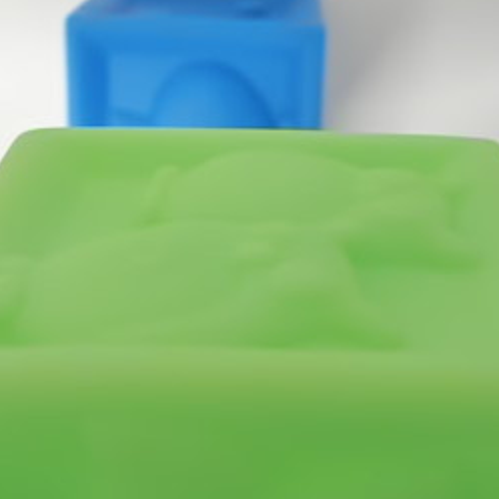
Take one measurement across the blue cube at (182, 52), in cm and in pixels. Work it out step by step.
Real size ≈ 5.3 cm
Endpoints: (68, 51), (323, 54)
Size in the image = √((323 - 68)² + (54 - 51)²) = 255 px
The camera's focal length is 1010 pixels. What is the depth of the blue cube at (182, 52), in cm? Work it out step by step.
Distance = focal length · real size / size in the image = 1010 · 5.3 / 255 = 21.0 cm
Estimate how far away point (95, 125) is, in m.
0.217
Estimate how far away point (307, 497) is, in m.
0.072
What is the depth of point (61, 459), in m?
0.070
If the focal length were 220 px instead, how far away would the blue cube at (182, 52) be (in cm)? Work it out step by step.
Distance = focal length · real size / size in the image = 220 · 5.3 / 255 = 4.6 cm
